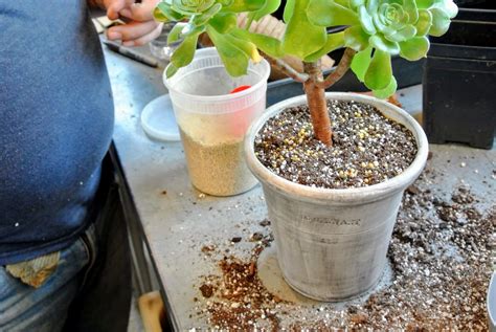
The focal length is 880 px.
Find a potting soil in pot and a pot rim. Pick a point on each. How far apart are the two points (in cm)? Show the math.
Potting soil in pot: at (347, 153), depth ≈ 84.6 cm
Pot rim: at (338, 193), depth ≈ 78.5 cm
Difference across the image ≈ 3.9 cm
Depth difference = 84.6 - 78.5 = 6.1 cm
Straight-line distance = sqrt(difference across the image^2 + depth difference^2) = sqrt(3.9^2 + 6.1^2) = 7.2 cm
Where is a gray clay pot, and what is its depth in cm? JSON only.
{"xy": [333, 218], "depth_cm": 81.0}
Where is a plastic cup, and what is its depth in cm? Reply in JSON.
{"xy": [217, 120], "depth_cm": 96.7}
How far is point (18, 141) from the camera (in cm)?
93.0
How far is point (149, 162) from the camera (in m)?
1.080
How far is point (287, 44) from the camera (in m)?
0.787
